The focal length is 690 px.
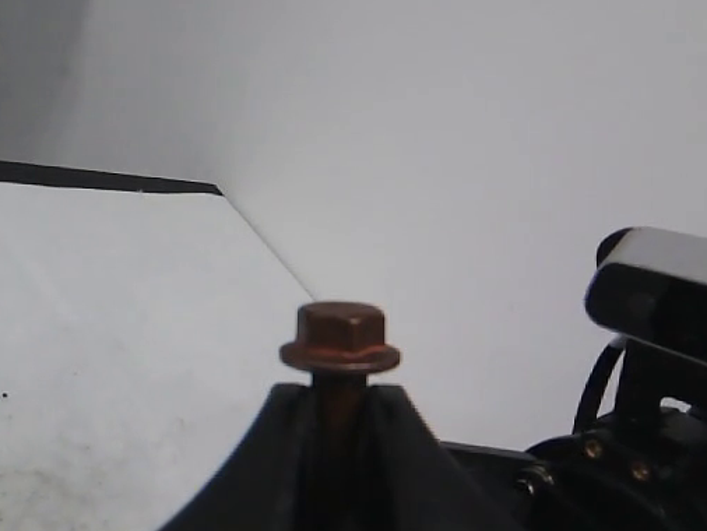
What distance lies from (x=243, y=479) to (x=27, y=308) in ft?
1.716

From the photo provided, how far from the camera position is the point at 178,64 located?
92.4cm

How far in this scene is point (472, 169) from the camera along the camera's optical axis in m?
0.764

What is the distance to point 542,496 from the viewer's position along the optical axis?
0.593 feet

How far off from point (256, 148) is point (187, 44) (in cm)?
17.2

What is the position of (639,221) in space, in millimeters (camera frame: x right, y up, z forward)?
(282, 44, 697)

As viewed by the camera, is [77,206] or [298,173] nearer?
[77,206]

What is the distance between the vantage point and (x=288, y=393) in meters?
0.110

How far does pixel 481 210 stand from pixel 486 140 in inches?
3.01

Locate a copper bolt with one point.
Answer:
(341, 341)

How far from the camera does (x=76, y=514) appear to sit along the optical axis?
0.440 meters

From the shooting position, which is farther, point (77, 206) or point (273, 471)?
point (77, 206)

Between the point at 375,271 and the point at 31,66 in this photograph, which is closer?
the point at 375,271

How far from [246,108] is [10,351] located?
48.6 cm

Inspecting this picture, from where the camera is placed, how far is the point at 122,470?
0.490 meters

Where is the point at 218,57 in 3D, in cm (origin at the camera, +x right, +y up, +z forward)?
(-17.7, 27.3, 89.5)

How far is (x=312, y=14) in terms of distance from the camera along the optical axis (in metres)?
0.823

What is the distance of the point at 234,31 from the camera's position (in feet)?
2.877
